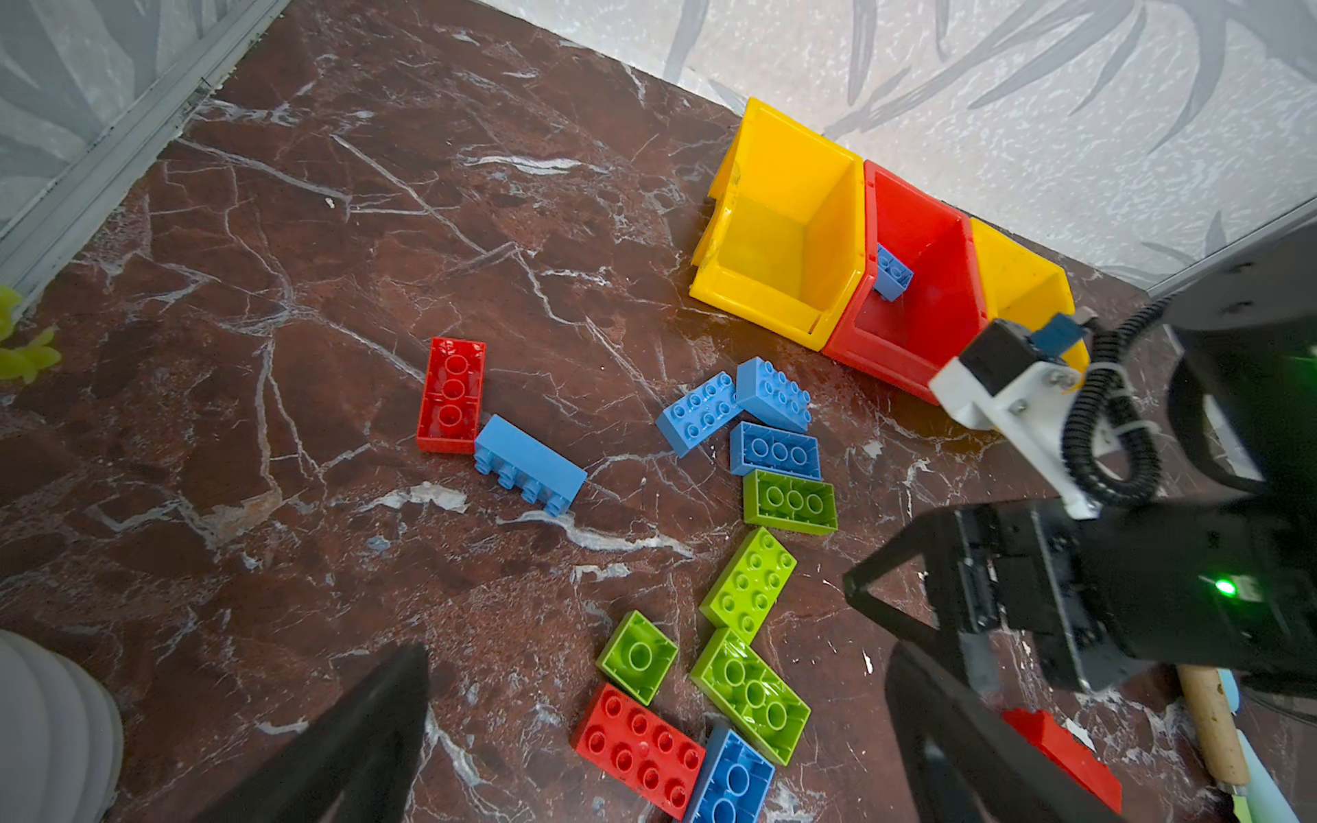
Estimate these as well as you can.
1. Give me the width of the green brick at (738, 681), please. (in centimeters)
3.5cm
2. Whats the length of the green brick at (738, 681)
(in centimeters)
7.1cm
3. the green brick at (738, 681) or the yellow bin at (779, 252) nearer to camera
The green brick
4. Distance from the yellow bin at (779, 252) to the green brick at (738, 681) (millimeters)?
354mm
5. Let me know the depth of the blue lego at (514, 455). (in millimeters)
264mm
